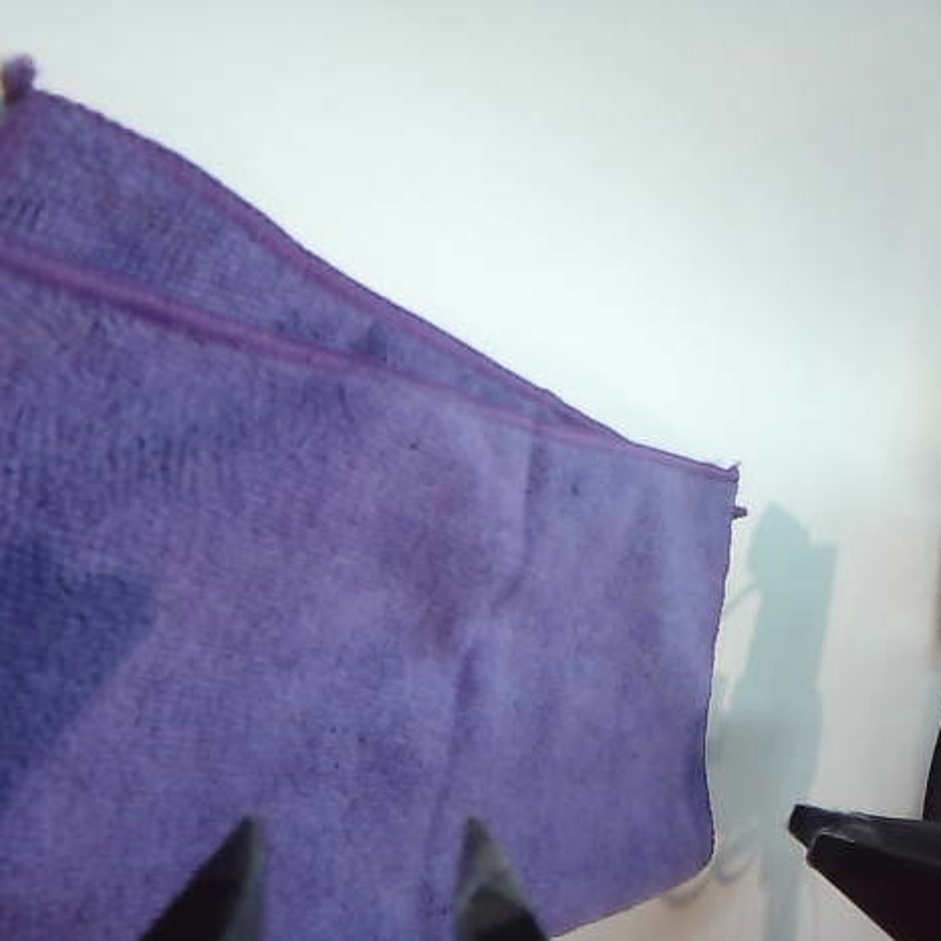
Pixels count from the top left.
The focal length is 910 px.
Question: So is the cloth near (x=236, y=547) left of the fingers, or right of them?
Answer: left

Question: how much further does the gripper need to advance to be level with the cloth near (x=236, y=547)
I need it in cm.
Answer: ~6.1 cm

